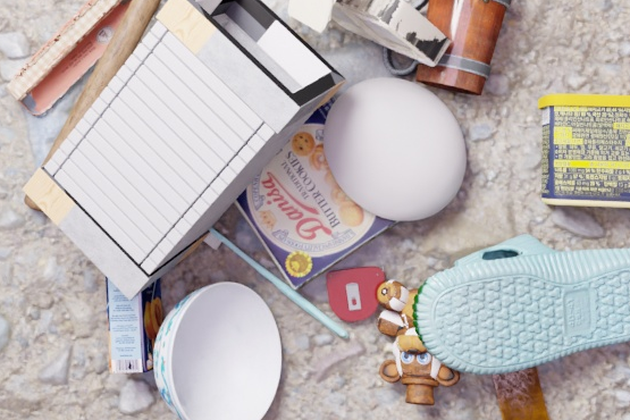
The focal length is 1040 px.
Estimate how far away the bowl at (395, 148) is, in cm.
101.3
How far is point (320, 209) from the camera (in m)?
1.027
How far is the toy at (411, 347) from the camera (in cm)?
100.5
